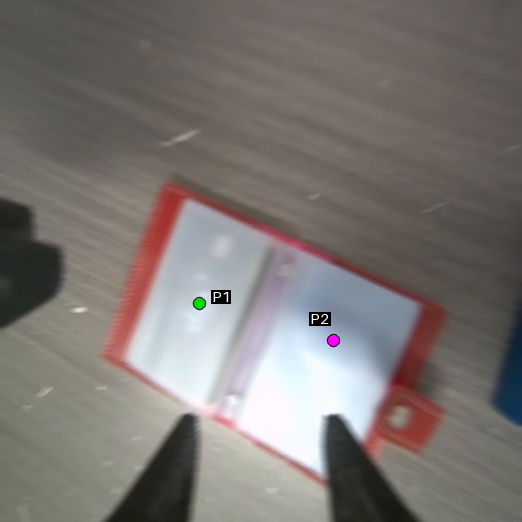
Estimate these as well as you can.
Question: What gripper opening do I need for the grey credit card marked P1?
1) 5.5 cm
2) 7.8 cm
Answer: 1) 5.5 cm

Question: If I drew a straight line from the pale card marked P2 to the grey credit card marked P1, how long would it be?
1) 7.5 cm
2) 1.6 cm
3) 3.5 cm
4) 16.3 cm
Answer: 1) 7.5 cm

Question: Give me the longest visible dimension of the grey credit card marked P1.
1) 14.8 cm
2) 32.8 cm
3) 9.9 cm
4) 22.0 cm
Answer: 3) 9.9 cm

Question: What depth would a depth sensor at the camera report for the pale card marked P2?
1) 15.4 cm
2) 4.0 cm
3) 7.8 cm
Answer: 1) 15.4 cm

